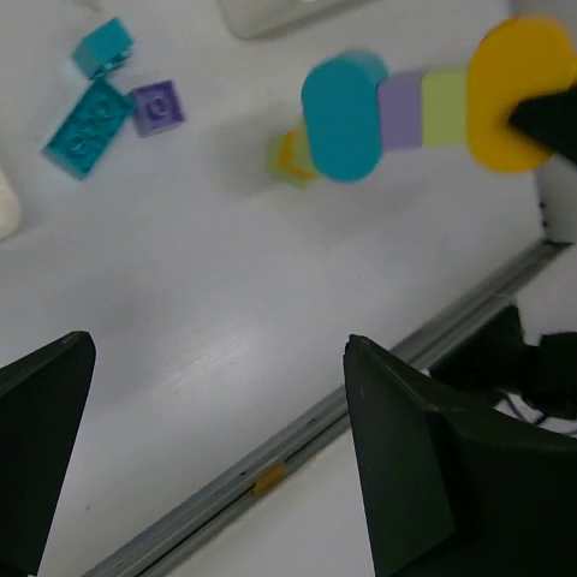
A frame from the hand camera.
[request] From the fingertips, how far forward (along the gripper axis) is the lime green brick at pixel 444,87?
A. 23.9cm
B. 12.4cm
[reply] B
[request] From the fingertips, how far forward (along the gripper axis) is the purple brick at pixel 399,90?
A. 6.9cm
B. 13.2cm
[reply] B
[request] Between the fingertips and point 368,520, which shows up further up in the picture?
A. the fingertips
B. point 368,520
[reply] A
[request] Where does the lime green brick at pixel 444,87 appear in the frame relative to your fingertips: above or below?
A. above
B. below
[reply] A
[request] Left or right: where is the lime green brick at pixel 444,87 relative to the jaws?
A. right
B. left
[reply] A
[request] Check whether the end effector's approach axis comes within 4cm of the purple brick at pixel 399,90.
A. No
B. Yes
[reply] A
